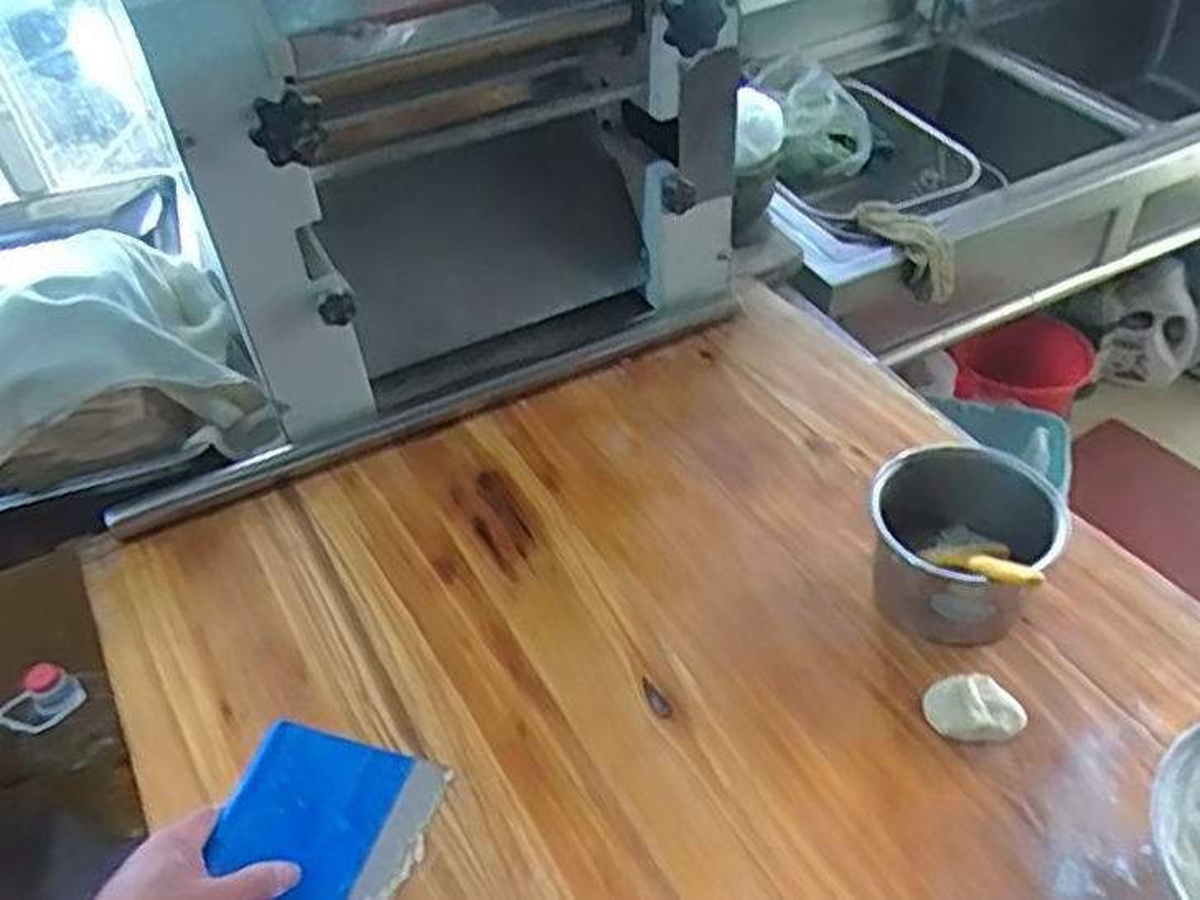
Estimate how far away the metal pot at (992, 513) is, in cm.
74.6
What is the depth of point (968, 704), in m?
0.680
